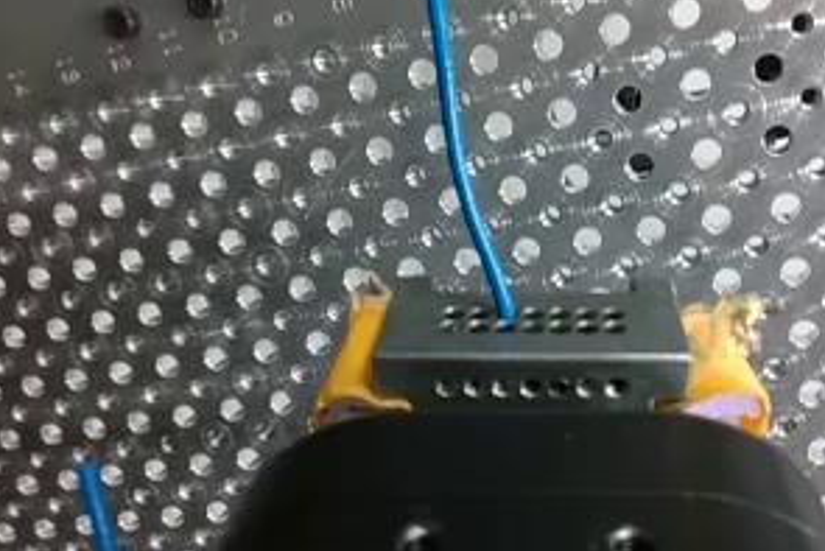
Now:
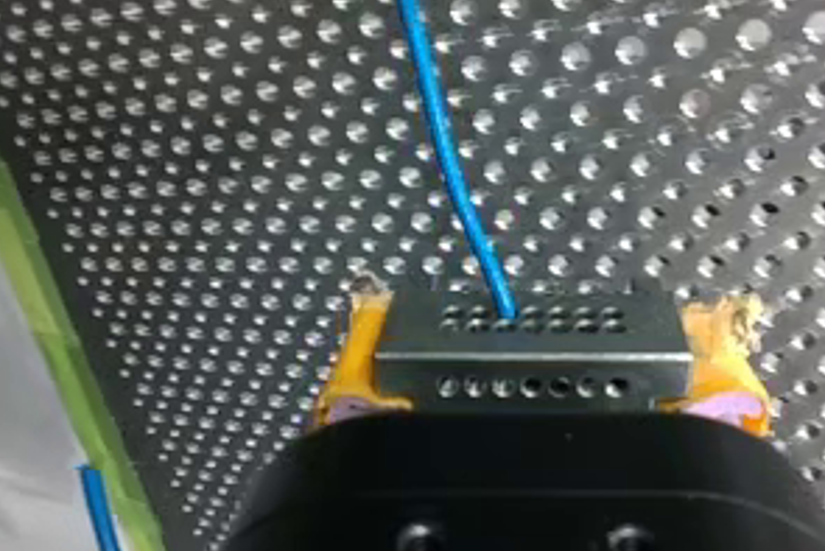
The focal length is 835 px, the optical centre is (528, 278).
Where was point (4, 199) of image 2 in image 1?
out of view
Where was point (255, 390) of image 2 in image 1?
out of view
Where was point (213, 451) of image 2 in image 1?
out of view
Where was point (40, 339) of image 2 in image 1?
out of view
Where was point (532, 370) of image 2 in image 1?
moved
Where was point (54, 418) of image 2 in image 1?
out of view
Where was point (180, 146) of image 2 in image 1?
out of view
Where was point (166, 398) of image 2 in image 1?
out of view
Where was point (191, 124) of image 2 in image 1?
out of view
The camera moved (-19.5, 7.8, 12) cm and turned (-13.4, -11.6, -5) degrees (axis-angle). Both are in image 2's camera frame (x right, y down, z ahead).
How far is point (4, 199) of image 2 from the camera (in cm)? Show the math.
Same point in image 1: out of view, so can't triangulate
Depth ≈ 46.3 cm
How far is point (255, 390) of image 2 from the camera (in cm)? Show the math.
Same point in image 1: out of view, so can't triangulate
Depth ≈ 45.0 cm
